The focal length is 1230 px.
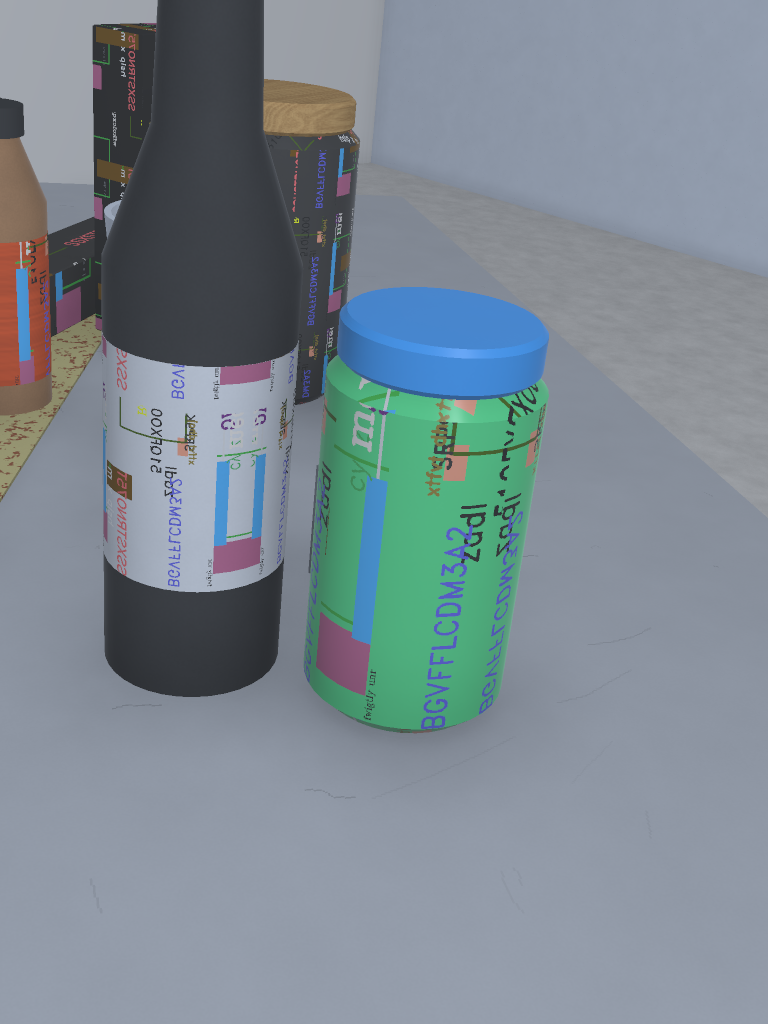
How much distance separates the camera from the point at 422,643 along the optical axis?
37.6 cm

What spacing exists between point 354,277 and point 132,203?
529 millimetres

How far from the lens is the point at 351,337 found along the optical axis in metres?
0.352

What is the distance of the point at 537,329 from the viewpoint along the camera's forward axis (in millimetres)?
361

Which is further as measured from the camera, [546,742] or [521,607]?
[521,607]

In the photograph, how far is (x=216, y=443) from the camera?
14.38 inches

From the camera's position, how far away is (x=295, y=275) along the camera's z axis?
36.2 cm

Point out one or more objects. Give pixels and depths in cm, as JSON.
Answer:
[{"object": "jar", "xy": [422, 504], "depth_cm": 35.5}]

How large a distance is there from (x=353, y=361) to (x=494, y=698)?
126 mm

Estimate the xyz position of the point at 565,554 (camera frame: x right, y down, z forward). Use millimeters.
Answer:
(77, 18, 520)

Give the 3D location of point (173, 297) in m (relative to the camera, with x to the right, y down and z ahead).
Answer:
(-0.059, -0.060, 0.345)

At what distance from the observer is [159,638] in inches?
15.56

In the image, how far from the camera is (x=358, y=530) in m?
0.366

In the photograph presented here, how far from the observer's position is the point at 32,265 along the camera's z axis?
56.9cm

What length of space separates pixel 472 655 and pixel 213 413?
11.0 centimetres

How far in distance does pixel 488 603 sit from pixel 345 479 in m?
0.059

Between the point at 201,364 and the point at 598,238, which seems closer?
the point at 201,364

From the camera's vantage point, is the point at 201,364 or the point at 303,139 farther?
the point at 303,139
